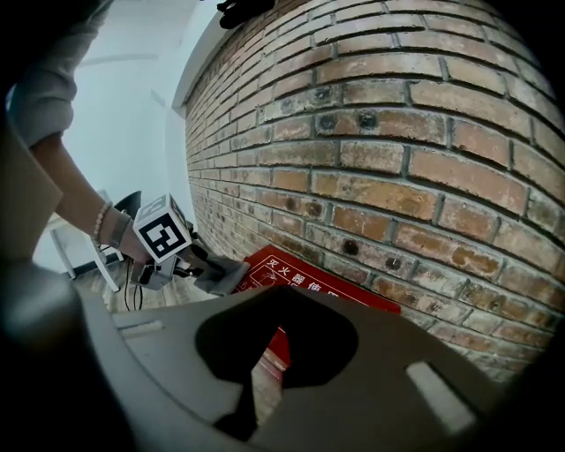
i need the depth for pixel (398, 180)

16.9 centimetres, roughly.

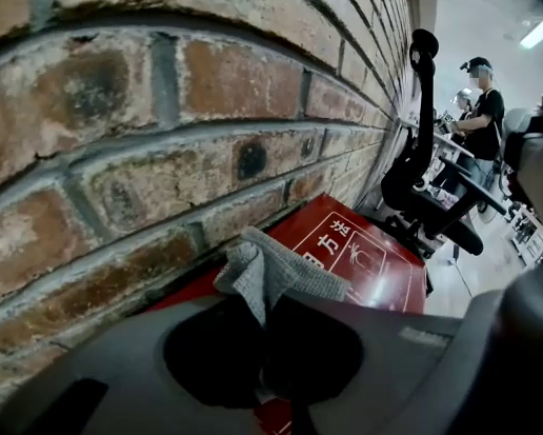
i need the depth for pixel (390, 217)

114.8 centimetres, roughly.

